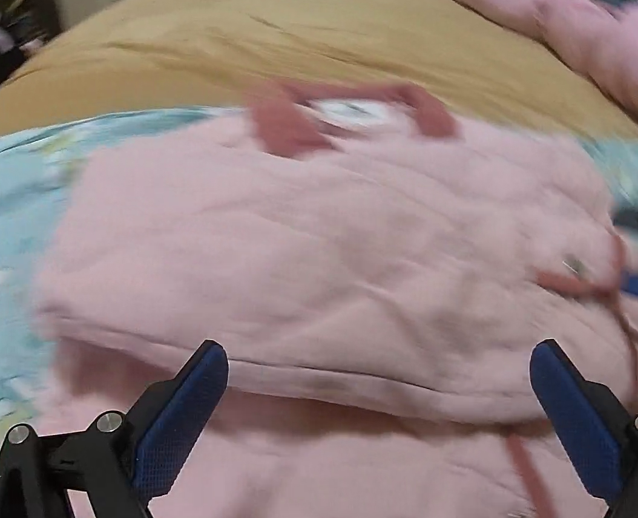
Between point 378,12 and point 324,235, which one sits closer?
point 324,235

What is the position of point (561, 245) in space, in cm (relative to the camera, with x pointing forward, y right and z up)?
(22.9, 17.4, 0.8)

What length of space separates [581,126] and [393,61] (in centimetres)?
36.0

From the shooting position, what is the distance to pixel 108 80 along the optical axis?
0.49m

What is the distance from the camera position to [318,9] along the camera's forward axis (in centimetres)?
83.2

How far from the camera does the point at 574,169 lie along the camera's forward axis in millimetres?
313

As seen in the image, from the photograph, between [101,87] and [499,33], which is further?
[499,33]

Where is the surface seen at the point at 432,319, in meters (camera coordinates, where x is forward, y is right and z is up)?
(0.182, 0.057, -0.031)

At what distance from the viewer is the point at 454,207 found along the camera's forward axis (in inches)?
9.24

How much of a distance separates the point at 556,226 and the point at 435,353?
15.4 centimetres

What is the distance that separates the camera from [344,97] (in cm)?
41.0

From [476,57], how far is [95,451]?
875mm

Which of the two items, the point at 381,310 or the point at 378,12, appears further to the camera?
the point at 378,12

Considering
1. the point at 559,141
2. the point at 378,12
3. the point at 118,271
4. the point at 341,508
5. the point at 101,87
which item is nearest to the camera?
the point at 341,508

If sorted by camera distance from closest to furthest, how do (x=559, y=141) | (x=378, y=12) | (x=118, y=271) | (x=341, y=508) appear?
1. (x=341, y=508)
2. (x=118, y=271)
3. (x=559, y=141)
4. (x=378, y=12)

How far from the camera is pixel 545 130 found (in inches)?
18.71

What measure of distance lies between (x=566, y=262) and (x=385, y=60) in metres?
0.50

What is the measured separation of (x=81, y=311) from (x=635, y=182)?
0.67 m

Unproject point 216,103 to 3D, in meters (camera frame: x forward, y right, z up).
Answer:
(0.434, -0.136, 0.194)

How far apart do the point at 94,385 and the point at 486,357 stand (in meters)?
0.23

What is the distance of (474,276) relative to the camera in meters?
0.20

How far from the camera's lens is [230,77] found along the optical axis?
1.589 ft

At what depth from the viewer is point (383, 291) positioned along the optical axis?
7.29 inches
